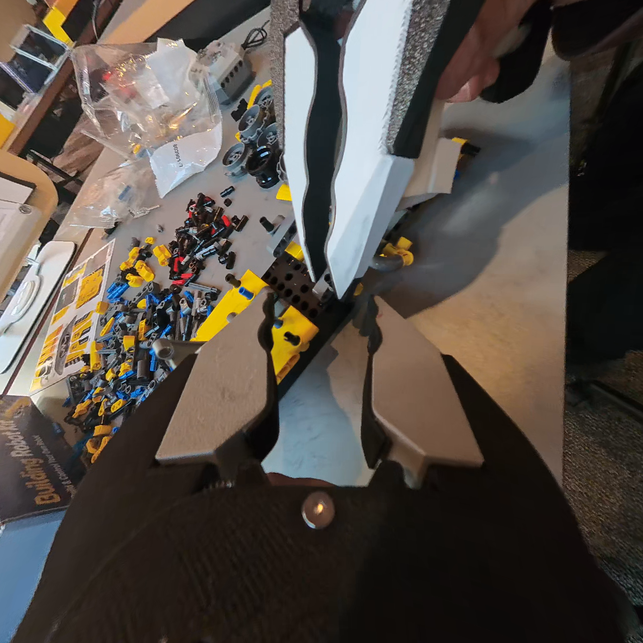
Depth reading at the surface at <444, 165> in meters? around 0.11 m
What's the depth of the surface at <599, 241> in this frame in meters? around 0.60 m
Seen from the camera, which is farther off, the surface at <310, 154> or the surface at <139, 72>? the surface at <139, 72>
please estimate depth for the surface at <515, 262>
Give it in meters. around 0.13 m
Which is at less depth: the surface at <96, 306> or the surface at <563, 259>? the surface at <563, 259>
